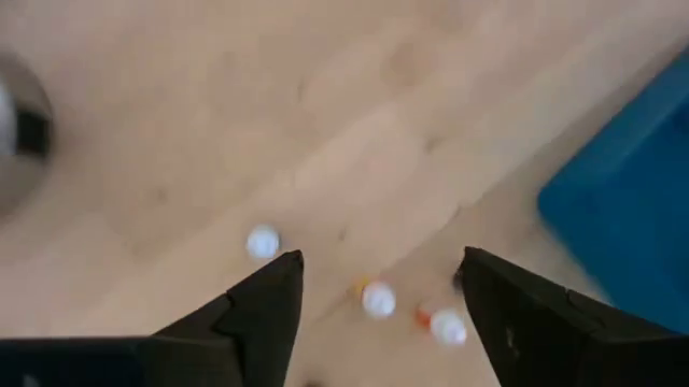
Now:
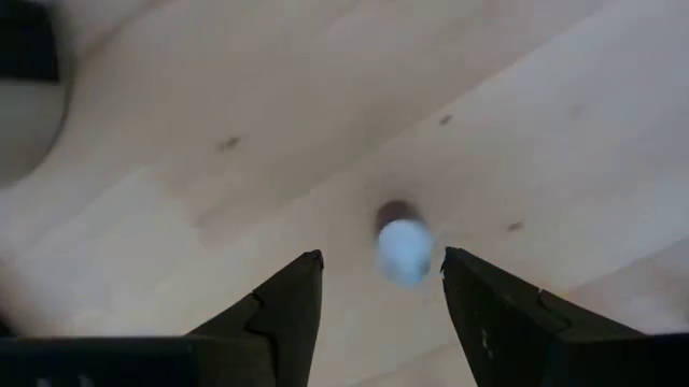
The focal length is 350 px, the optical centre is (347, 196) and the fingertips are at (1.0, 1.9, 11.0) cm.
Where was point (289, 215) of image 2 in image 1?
[194, 241]
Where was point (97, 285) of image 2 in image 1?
[29, 318]
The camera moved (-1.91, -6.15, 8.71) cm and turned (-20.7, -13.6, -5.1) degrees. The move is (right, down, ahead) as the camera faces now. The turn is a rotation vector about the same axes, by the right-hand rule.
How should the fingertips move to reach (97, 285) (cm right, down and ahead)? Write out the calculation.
In image 1: (29, 318)
Lens distortion: small
Corrected for the turn = (29, 318) rotated by (20.7, 13.6, 5.1) degrees = (162, 159)
Disparity in y = 159 − 285 = -126 px
Pixels from centre = 159 − 196 = -37 px
Depth = (focal length × move down − pixels from centre × move ahead) / disparity = (350 × (-6.15) − (-37) × 8.71) / (-126) = (-2152.5 − (-322.27)) / (-126) = -1830.23 / (-126) = 14.5 cm
Right of the camera = (x − centre x) × depth / focal length = (97 − 347) × 14.5 / 350 = -10.4 cm
Down from the camera = (y − centre y) × depth / focal length = (285 − 196) × 14.5 / 350 = 3.7 cm
From the fingertips = (right, down, depth) − fingertips = (-10.4, 3.7, 14.5) − (1.0, 1.9, 11.0) = (-11.4, 1.8, 3.5) cm
Between the fingers? no
